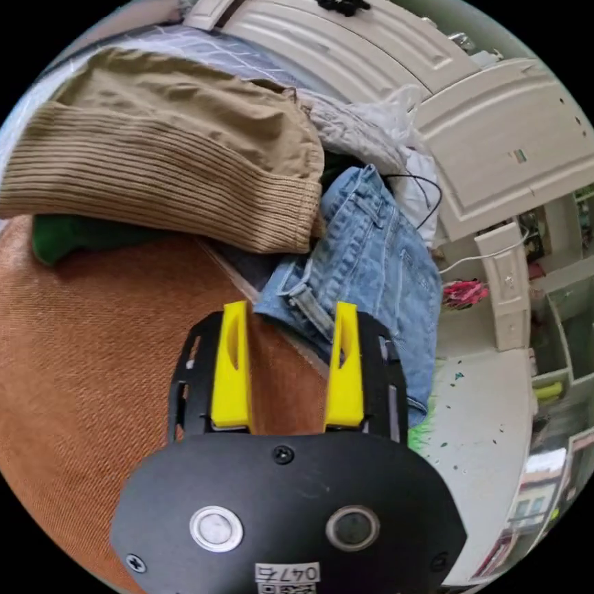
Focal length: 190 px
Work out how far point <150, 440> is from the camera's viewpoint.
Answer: Somewhere near 0.12 meters.
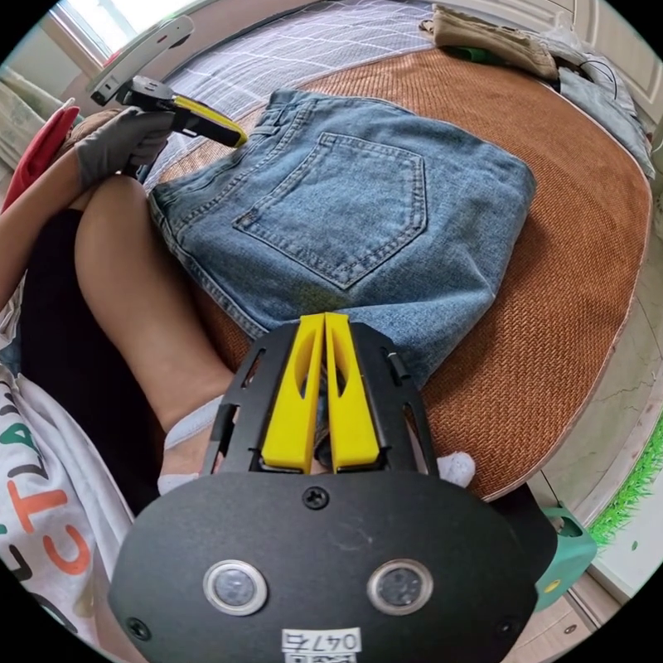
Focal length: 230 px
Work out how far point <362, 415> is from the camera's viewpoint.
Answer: Somewhere near 0.07 meters.
